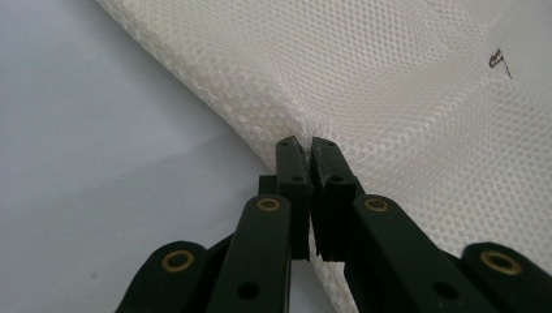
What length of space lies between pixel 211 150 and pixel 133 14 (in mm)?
59

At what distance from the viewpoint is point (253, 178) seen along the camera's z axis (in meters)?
0.121

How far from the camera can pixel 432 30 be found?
0.196m

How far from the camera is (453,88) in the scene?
178mm

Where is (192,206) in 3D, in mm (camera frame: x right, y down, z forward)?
(-34, 20, 113)

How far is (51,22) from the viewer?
118mm

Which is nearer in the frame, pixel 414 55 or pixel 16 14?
pixel 16 14

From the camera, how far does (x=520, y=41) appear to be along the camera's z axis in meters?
0.224

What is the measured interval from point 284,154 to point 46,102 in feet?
0.310

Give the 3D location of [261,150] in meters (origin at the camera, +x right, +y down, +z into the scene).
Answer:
(-0.006, -0.002, 0.111)

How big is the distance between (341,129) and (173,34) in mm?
84

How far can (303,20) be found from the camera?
16.3 centimetres

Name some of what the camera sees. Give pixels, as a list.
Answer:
- mesh (392, 85)

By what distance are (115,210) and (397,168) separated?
0.124 metres

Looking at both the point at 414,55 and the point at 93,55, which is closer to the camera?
the point at 93,55

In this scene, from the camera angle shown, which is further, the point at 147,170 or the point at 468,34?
the point at 468,34

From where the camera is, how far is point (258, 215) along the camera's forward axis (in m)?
0.068

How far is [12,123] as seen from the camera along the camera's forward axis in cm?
10.2
